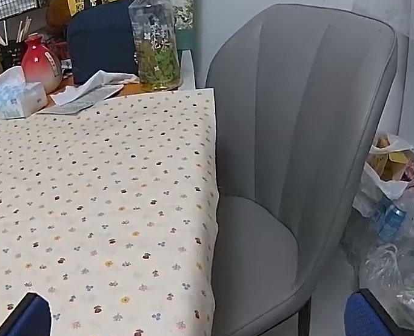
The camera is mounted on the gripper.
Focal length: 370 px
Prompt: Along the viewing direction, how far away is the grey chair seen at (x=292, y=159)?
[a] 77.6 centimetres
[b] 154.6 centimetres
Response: a

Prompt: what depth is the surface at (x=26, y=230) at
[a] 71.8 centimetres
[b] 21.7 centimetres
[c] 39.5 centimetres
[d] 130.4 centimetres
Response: c

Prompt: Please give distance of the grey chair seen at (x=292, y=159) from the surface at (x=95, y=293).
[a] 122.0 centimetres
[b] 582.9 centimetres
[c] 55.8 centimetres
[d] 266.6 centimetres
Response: c

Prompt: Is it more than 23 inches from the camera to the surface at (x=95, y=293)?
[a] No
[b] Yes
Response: a

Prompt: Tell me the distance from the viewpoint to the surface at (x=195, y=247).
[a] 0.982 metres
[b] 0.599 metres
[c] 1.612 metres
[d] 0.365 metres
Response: d

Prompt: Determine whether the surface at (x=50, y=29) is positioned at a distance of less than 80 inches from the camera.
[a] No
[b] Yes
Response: b

